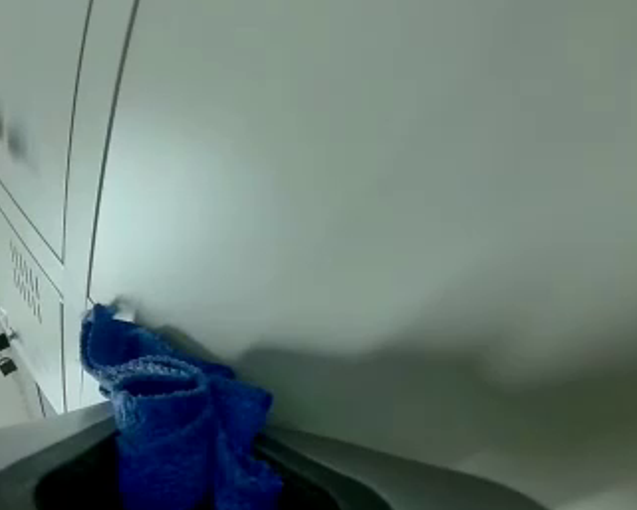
lens-to-spot at pixel [282, 481] distance (mm) = 74
distance camera to the spot at pixel [14, 66] (mm) = 99
the pale door at [401, 60] range from camera (mm) = 57
the spot at pixel [231, 179] depth from viewpoint (mm) = 78
